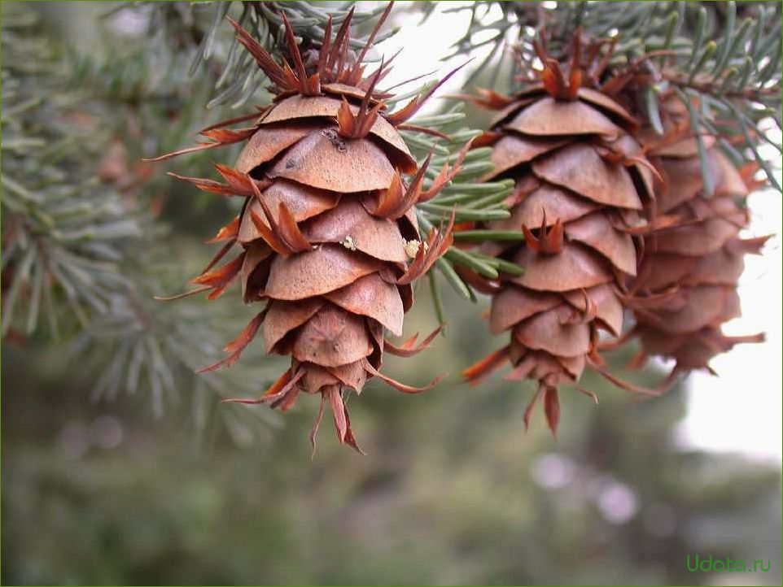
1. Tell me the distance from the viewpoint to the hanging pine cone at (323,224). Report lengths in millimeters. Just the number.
175
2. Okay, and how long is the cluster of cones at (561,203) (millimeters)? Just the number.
114
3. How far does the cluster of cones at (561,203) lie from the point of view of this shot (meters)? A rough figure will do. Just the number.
0.20
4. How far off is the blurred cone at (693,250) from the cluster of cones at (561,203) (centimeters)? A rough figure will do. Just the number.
3
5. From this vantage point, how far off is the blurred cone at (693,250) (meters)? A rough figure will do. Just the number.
0.22
